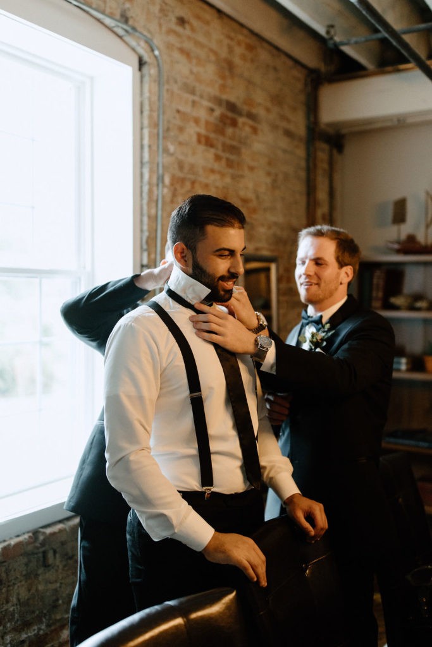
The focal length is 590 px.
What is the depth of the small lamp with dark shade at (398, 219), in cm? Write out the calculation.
Opposite edges: (400, 197), (398, 242)
Real size ≈ 35.9 cm
Apparent size = sqrt((400 - 398)^2 + (242 - 197)^2) = 45 px
Depth = focal length * real size / apparent size = 590 * 35.9 / 45 = 470.7 cm
